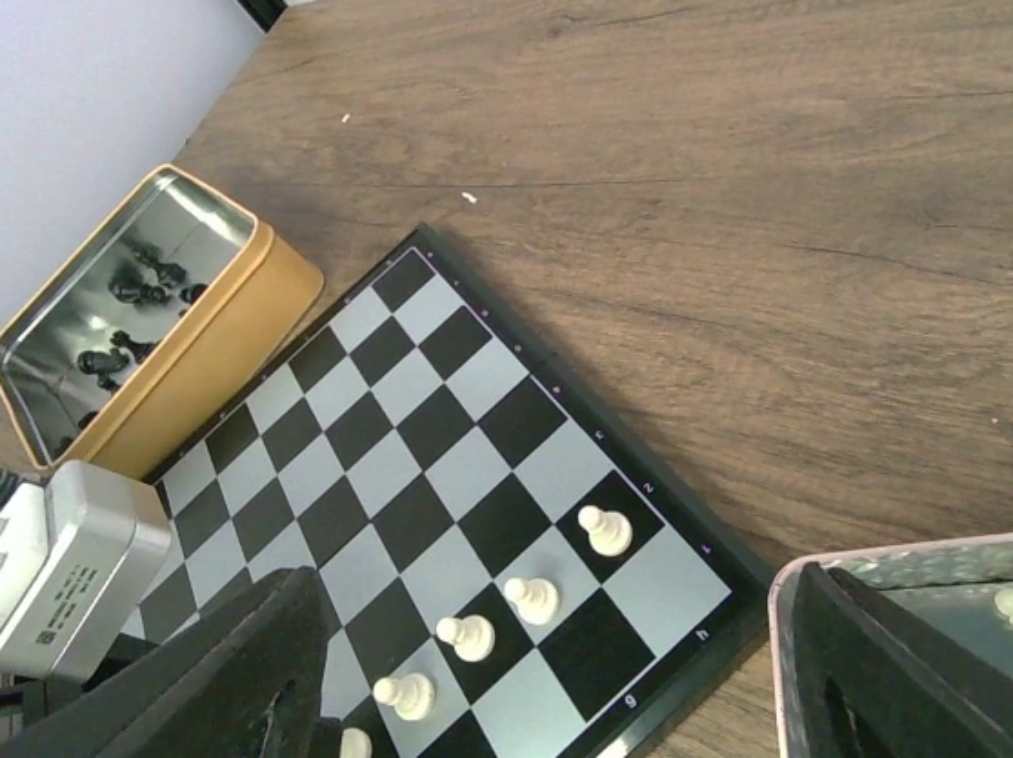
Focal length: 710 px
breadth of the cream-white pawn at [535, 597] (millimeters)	18
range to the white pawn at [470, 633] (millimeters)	255
